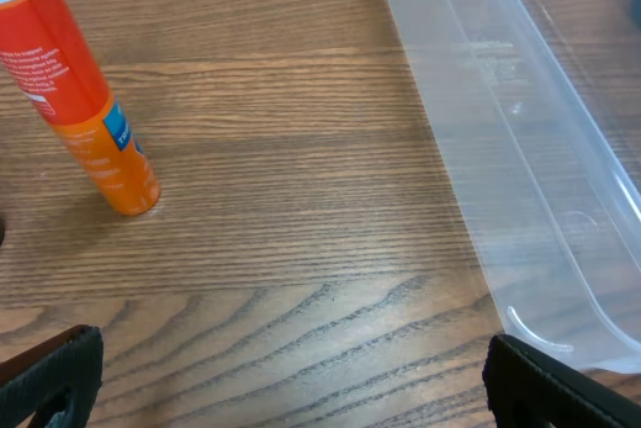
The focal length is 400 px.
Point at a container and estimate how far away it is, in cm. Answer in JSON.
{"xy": [552, 90], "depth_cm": 25.9}
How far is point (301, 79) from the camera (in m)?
0.26
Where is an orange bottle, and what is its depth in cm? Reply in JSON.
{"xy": [17, 14], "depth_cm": 11.9}
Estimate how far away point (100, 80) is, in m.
0.15
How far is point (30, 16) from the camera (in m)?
0.12
